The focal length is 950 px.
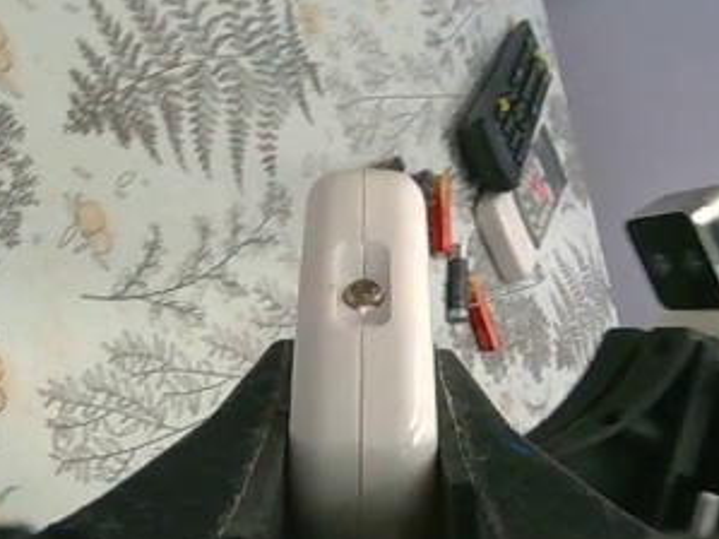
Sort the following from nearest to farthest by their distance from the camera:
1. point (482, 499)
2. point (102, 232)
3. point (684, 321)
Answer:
point (482, 499)
point (102, 232)
point (684, 321)

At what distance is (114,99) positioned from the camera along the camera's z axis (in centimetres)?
30.6

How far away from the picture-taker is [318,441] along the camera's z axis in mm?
102

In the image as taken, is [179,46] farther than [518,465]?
Yes

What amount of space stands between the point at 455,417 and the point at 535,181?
48.6 centimetres

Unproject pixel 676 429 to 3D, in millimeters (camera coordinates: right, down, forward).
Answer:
(101, 51, 299)

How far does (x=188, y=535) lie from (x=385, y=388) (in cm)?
3.4

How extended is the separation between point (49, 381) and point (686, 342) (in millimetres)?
198

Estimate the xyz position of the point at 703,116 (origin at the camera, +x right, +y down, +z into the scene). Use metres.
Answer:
(0.271, -0.120, 0.735)

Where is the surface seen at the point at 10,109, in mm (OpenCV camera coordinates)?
(-99, -46, 268)

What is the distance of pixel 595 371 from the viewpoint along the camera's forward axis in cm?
33.8

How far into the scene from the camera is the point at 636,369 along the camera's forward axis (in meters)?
0.317

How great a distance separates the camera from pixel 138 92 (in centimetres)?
31.6

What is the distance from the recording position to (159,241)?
0.310 meters

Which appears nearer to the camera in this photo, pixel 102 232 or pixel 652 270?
pixel 102 232

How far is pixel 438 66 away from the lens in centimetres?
53.6

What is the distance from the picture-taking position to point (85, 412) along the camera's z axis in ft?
0.881

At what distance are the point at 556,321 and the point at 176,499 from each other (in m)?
0.547

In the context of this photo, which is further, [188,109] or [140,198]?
[188,109]

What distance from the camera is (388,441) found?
102mm

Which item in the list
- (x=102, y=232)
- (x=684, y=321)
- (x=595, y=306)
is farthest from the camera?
(x=595, y=306)

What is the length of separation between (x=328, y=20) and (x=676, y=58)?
0.408 meters

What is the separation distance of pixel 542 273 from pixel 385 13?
0.208 metres
